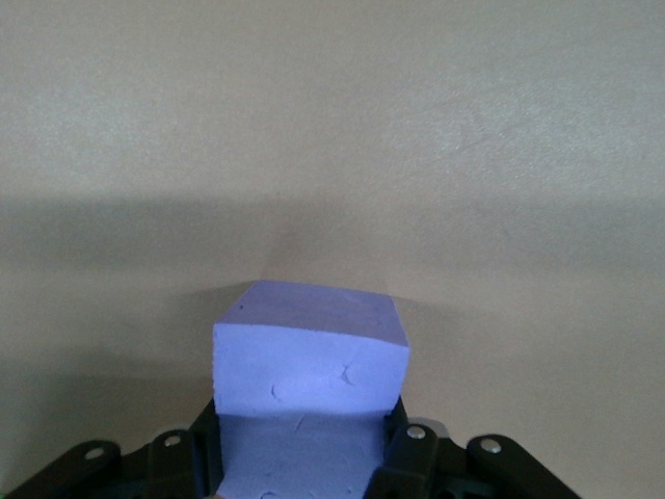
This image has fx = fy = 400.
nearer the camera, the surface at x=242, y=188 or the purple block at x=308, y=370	The purple block at x=308, y=370
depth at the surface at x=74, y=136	16.7 cm
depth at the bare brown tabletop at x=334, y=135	16.7 cm
